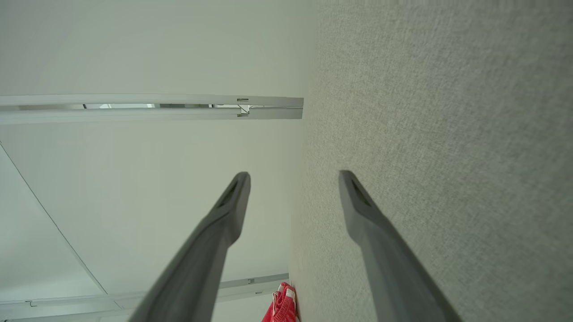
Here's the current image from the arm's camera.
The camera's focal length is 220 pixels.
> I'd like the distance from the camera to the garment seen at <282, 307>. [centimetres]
50.0 cm
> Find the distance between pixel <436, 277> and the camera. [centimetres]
13.7 cm
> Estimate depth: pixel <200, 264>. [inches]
2.5 in
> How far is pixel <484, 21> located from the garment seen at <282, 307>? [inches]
22.8 in
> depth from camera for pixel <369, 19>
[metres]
0.187 m
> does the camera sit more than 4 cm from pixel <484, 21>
Yes
